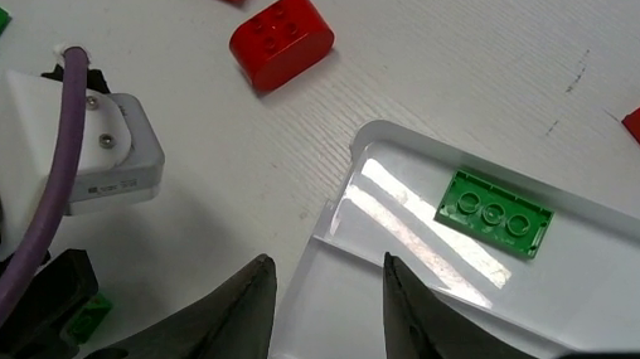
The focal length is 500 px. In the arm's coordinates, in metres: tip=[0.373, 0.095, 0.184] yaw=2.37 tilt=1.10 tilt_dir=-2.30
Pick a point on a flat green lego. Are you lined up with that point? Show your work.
Flat green lego: at (494, 214)
Where the gripper would land if lowered vertically: (363, 293)
Error right in the image ≈ 0.082 m
Error up in the image ≈ 0.048 m
Image right, in the arm's axes = (cos(yaw), sin(yaw)) = (cos(2.37), sin(2.37)) = (-0.717, 0.697)
Image up, in the arm's axes = (-sin(yaw), cos(yaw)) = (-0.697, -0.717)
Move = error right × image right + error up × image up = 0.082 × (-0.717, 0.697) + 0.048 × (-0.697, -0.717) = (-0.092, 0.023) m
Goal = tip + move = (0.373, 0.095) + (-0.092, 0.023) = (0.281, 0.118) m
Length of the move = √((-0.092)² + 0.023²) = 0.095 m
Lined up (within 0.02 m)? 0.095 ≥ 0.02, so no
